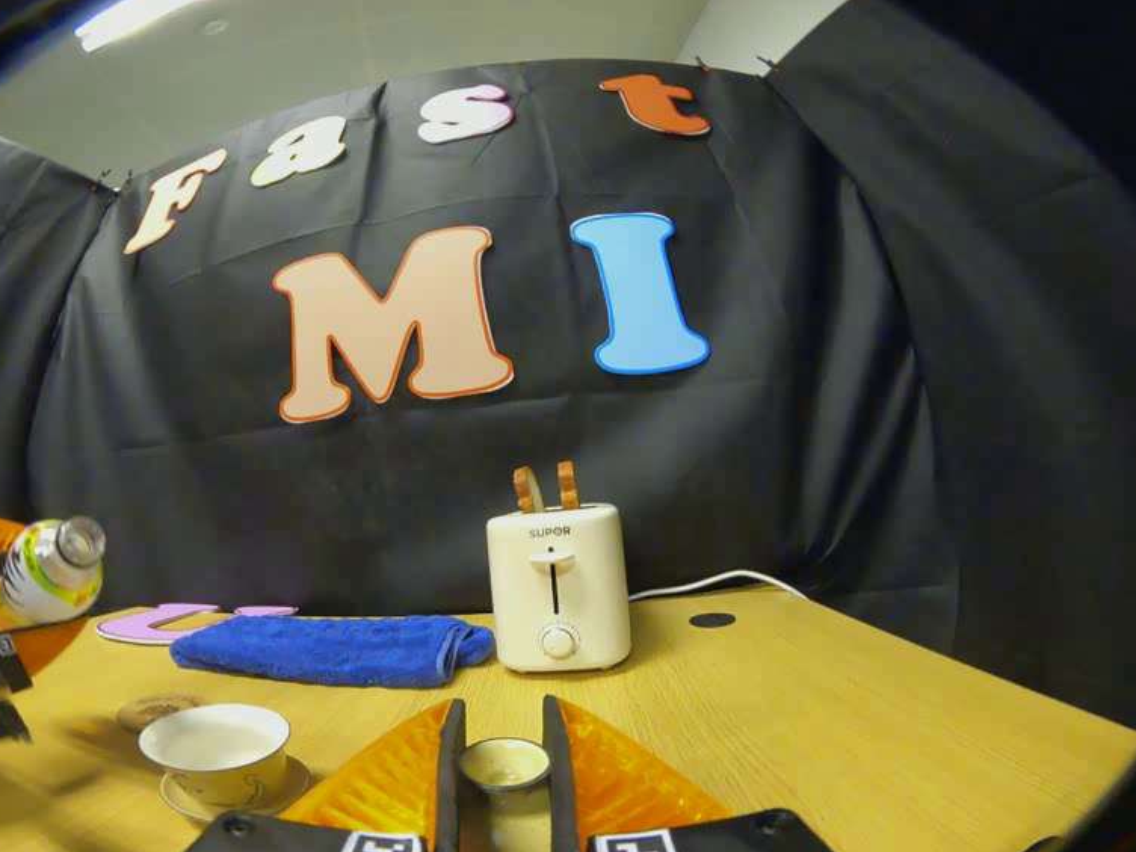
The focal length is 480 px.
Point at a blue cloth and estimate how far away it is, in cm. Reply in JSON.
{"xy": [404, 653], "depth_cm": 46.4}
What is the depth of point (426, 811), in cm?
7.0
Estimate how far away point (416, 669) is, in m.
0.436
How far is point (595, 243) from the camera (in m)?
0.692
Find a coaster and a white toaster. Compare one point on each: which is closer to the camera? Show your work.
Coaster: pixel (302, 774), depth ≈ 22.6 cm
White toaster: pixel (558, 574), depth ≈ 42.7 cm
Comparison: 22.6 < 42.7
Closer to the camera: coaster
